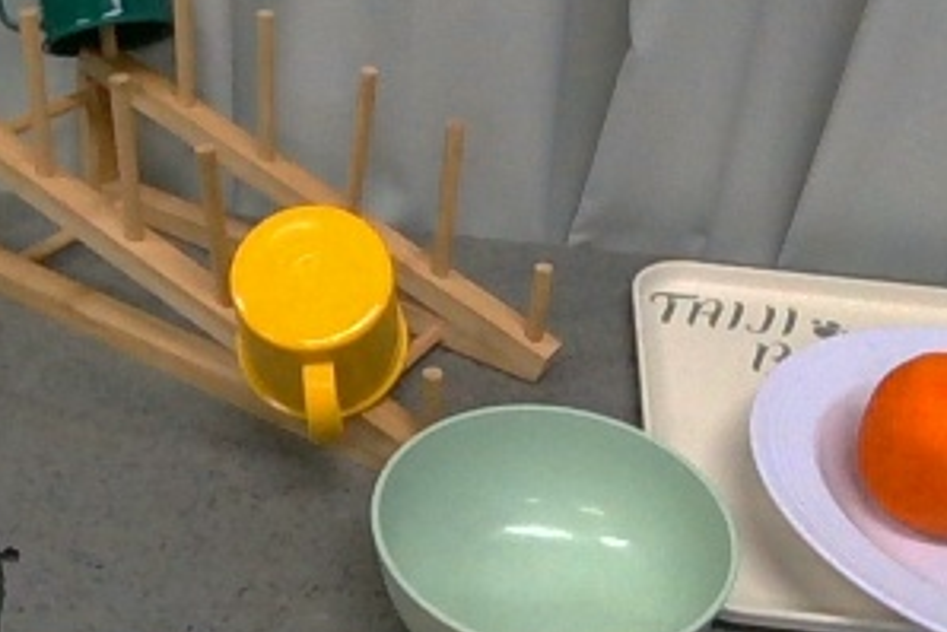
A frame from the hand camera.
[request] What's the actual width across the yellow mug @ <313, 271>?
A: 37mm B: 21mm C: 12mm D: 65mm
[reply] D
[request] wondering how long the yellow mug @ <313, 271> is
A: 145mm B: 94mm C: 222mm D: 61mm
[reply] B
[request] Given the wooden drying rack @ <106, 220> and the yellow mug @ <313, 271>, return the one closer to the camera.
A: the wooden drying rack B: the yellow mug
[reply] B
